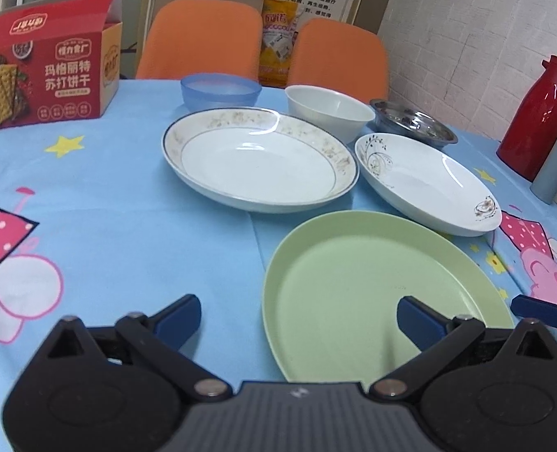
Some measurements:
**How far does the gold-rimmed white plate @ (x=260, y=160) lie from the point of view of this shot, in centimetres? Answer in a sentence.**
The gold-rimmed white plate @ (x=260, y=160) sits 29.5 cm from the camera.

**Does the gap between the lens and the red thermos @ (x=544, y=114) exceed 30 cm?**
yes

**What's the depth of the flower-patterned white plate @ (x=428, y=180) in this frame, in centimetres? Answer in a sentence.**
The flower-patterned white plate @ (x=428, y=180) has a depth from the camera of 34.1 cm.

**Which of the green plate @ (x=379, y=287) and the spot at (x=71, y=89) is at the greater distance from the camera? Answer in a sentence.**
Given the green plate @ (x=379, y=287) and the spot at (x=71, y=89), the farther one from the lens is the spot at (x=71, y=89).

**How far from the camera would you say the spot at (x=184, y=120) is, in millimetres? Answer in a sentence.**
The depth of the spot at (x=184, y=120) is 274 mm.

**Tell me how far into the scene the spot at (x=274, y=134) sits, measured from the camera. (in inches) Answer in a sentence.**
The distance from the camera to the spot at (x=274, y=134) is 12.6 in.

